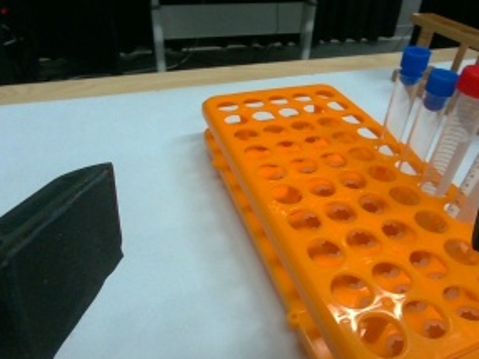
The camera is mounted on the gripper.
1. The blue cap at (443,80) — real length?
Approximately 2.1 cm.
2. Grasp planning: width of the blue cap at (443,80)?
Looks like 1.4 cm.
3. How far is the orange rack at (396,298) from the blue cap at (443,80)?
Straight line: 11.4 cm.
